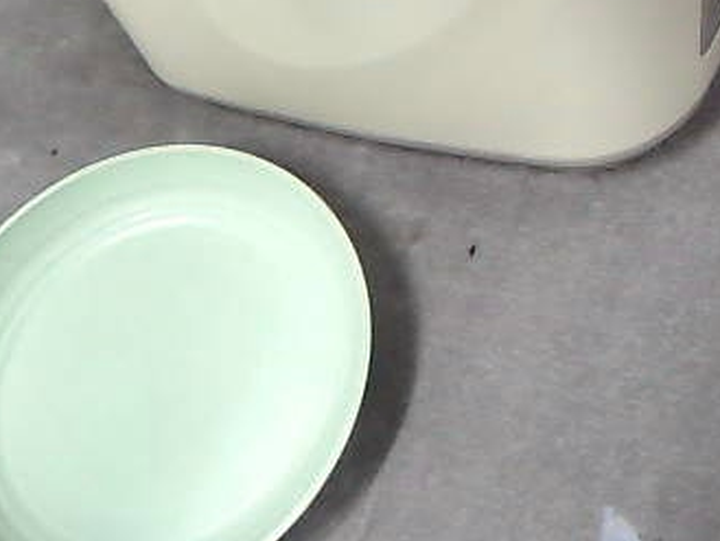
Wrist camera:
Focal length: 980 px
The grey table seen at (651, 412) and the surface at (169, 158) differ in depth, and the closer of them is the grey table seen at (651, 412).
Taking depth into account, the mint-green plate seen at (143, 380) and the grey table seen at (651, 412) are 196 mm apart.
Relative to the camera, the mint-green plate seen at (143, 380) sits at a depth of 400 mm.
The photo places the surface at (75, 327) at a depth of 421 mm.
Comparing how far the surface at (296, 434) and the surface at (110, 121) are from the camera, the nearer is the surface at (296, 434).
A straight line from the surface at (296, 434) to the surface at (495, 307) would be 90 mm long.
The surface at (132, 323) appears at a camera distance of 414 mm.
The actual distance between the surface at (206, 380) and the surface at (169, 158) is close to 100 mm.
